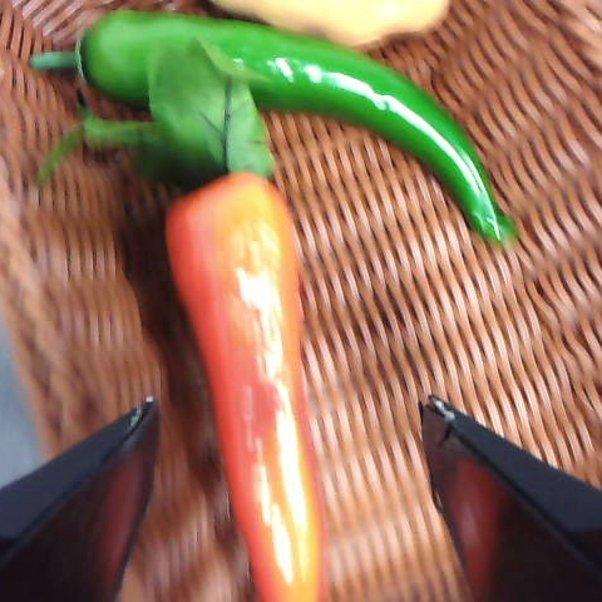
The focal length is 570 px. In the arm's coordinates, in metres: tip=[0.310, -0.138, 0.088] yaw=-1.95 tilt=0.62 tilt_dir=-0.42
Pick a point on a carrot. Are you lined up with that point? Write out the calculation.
Carrot: at (246, 364)
Where the gripper would land, going straight down: (289, 425)
Error right in the image ≈ -0.012 m
Error up in the image ≈ 0.018 m
Image right, in the arm's axes = (cos(yaw), sin(yaw)) = (cos(-1.95), sin(-1.95)) = (-0.370, -0.929)
Image up, in the arm's axes = (-sin(yaw), cos(yaw)) = (0.929, -0.370)
Move = error right × image right + error up × image up = -0.012 × (-0.370, -0.929) + 0.018 × (0.929, -0.370) = (0.021, 0.004) m
Target = tip + move = (0.310, -0.138) + (0.021, 0.004) = (0.331, -0.134) m
Length of the move = √(0.021² + 0.004²) = 0.021 m
Lined up (within 0.02 m)? 0.021 ≥ 0.02, so no
